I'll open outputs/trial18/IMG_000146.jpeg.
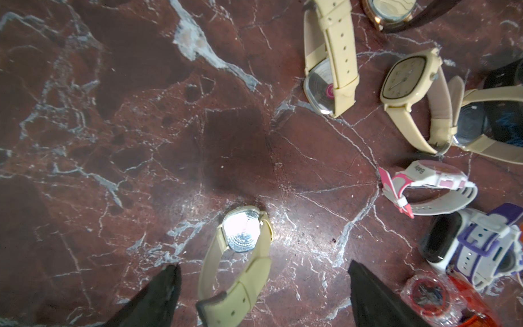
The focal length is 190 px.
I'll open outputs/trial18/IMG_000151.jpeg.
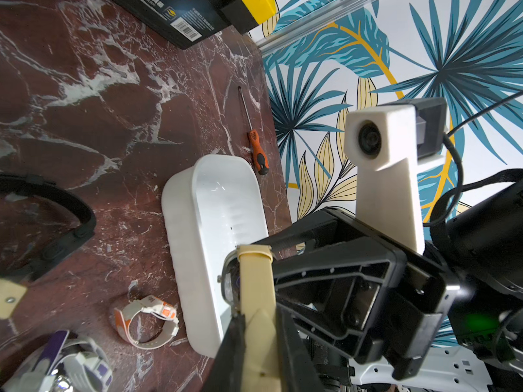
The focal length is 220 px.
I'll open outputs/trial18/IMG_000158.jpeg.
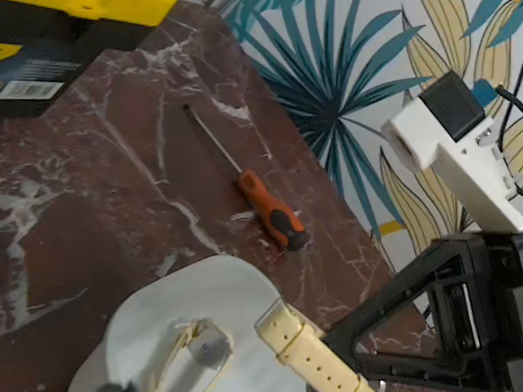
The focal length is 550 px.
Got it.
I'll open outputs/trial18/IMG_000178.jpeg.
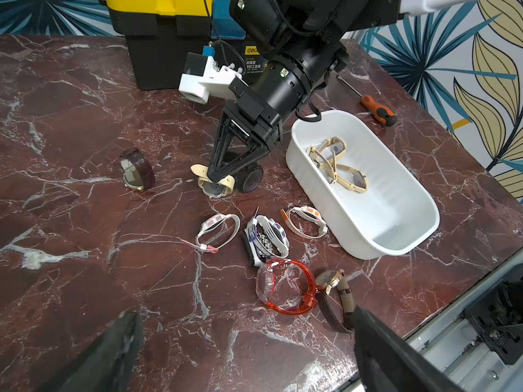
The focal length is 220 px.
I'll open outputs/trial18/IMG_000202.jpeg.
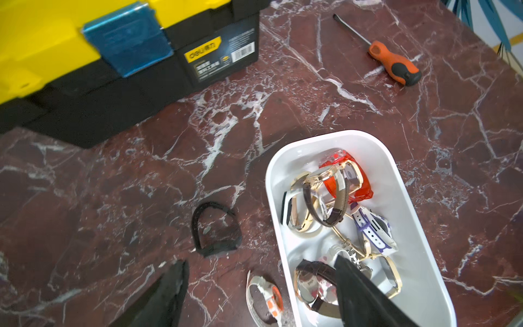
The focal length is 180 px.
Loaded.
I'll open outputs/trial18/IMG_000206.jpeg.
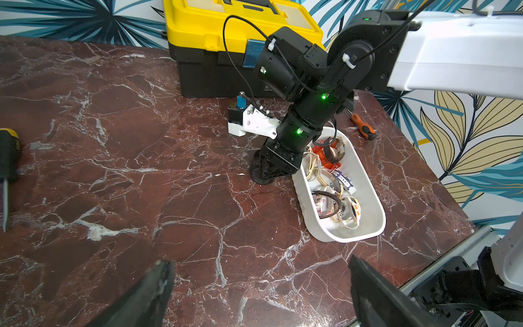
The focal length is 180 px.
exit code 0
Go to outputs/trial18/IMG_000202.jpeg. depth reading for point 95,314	9.5 in
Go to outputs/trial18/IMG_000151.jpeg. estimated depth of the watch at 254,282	3.9 in
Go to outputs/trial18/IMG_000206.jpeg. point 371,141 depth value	23.1 in
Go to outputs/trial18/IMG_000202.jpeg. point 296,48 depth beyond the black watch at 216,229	3.2 in
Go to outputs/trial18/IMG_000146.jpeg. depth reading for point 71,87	5.3 in
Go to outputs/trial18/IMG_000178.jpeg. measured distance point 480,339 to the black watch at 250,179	15.6 in
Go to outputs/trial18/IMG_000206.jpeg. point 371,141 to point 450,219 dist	11.3 in
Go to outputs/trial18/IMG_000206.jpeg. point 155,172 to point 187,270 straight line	6.8 in
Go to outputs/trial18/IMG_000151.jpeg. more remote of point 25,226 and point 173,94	point 173,94
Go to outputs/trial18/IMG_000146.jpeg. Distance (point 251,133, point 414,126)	4.7 in
